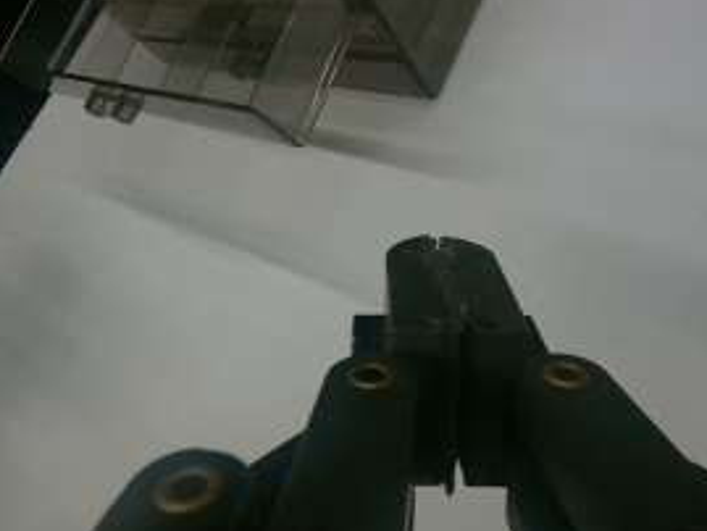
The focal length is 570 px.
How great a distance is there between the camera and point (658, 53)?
239 millimetres

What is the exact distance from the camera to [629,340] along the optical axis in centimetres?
20.8

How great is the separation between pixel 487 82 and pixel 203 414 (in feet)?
0.719

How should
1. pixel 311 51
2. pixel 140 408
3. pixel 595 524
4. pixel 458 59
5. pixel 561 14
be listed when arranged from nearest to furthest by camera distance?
pixel 595 524
pixel 311 51
pixel 561 14
pixel 458 59
pixel 140 408

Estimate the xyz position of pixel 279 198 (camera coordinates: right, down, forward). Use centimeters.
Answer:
(-4.0, -3.8, 32.1)

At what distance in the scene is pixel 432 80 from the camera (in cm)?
27.9

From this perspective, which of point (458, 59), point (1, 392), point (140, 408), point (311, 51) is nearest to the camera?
point (311, 51)

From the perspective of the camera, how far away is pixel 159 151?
0.392 metres

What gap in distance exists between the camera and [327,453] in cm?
6.0

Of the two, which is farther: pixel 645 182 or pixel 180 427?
pixel 180 427

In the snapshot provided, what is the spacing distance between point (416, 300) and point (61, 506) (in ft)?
1.038

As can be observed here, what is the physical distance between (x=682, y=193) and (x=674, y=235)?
18 mm

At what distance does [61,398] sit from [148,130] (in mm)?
185

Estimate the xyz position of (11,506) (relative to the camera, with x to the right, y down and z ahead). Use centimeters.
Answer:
(-19.6, 13.8, 34.2)

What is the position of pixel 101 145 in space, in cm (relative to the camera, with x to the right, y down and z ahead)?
(-18.5, -8.8, 42.9)

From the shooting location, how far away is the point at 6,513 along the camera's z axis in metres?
0.342

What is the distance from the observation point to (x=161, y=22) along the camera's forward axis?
1.138 ft

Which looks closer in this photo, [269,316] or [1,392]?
[269,316]

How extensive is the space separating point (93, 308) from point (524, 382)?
1.149ft

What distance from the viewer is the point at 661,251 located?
21.2cm

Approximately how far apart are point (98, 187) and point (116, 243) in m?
0.057

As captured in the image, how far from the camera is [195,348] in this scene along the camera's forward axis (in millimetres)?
314

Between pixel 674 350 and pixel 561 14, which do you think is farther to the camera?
pixel 561 14
